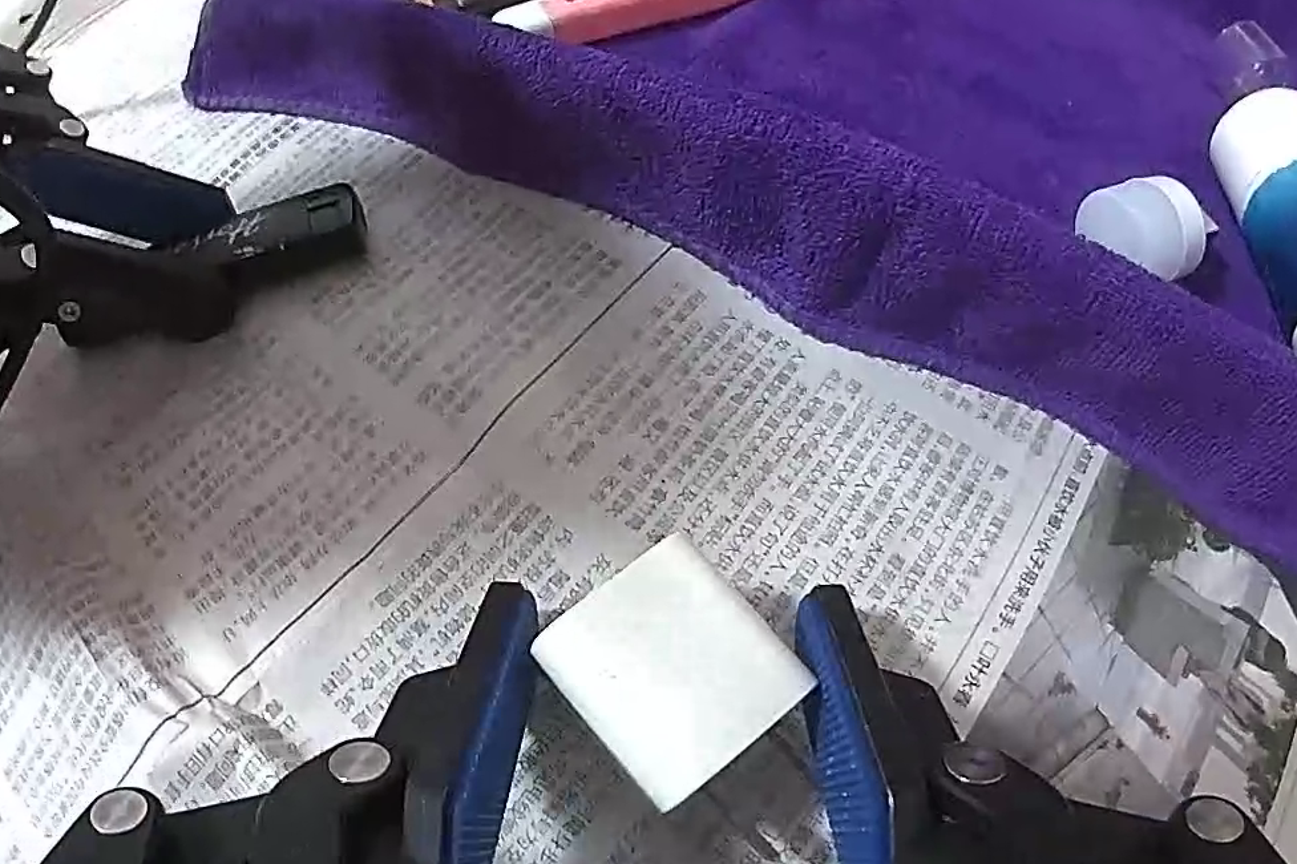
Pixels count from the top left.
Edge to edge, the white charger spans 1 in.
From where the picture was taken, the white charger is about 4 in away.
